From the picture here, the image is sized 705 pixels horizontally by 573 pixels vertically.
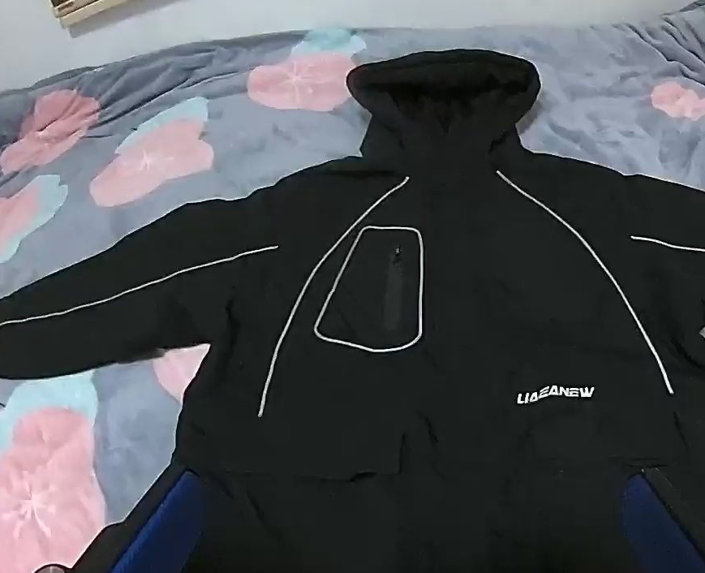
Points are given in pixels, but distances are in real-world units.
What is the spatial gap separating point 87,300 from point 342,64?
24.30 inches

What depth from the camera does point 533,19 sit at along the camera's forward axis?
930 mm

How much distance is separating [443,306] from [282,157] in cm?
36.9

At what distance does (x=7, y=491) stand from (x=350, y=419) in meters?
0.409

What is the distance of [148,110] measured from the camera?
0.927 metres

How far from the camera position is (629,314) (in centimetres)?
46.3

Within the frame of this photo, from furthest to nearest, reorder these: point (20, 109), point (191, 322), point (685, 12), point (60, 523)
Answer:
1. point (20, 109)
2. point (685, 12)
3. point (191, 322)
4. point (60, 523)

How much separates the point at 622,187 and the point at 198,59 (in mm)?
860

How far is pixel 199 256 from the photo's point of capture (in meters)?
0.602

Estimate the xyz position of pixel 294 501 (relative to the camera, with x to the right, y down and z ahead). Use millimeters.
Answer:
(-52, 179, 393)

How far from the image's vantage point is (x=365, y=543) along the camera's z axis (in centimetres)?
35.8

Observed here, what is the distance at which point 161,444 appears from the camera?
17.95 inches

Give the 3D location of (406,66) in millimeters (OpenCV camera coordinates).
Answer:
(77, -347, 729)

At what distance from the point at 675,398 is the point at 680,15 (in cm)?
90.1

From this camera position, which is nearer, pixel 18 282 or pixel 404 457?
pixel 404 457

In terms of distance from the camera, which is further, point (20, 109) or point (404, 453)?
point (20, 109)

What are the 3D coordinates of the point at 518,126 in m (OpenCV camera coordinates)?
(0.252, -0.256, 0.726)

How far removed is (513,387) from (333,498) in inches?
7.51

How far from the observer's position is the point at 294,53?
0.935 m

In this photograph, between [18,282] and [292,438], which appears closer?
[292,438]

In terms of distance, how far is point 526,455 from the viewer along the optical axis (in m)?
0.385

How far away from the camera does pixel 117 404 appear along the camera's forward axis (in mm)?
491

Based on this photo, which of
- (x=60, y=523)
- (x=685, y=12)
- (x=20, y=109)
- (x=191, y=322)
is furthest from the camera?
(x=20, y=109)
